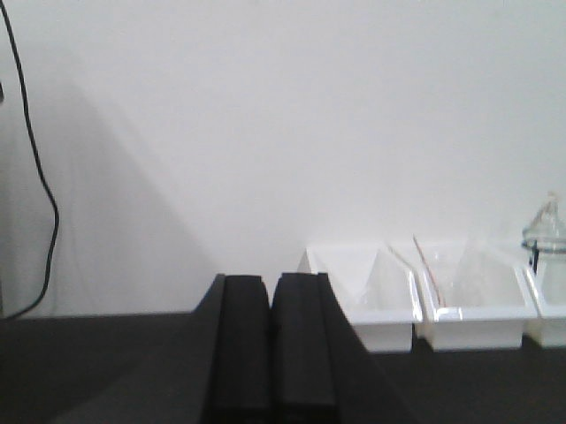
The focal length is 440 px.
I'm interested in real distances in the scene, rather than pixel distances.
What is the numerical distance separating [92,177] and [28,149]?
132mm

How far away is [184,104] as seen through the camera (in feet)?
2.799

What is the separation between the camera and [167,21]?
33.04 inches

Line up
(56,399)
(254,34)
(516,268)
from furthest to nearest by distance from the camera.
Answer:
(254,34)
(516,268)
(56,399)

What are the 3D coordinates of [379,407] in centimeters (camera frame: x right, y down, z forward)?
(1.7, 3.4, 7.0)

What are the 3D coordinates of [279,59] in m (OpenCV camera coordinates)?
(0.013, -0.258, 0.841)

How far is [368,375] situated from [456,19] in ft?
2.921

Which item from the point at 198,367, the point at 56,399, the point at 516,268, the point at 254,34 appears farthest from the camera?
the point at 254,34

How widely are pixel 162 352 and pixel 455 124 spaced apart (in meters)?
0.862

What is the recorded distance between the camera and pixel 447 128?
845mm

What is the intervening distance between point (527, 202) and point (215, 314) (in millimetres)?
911

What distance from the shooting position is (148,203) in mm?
871

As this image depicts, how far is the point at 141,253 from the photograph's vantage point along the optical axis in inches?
34.58

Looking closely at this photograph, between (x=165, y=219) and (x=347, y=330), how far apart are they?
2.665 ft

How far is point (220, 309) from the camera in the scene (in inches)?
3.83

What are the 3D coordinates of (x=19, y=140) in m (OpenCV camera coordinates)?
(-0.492, -0.103, 0.860)

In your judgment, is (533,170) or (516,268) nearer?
(516,268)

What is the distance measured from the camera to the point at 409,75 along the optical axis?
32.96 inches

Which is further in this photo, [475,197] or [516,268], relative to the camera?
[475,197]

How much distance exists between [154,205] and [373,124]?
45.8 cm

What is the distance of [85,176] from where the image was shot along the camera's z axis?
0.869m

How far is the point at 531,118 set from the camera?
2.754 feet

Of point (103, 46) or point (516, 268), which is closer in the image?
point (516, 268)
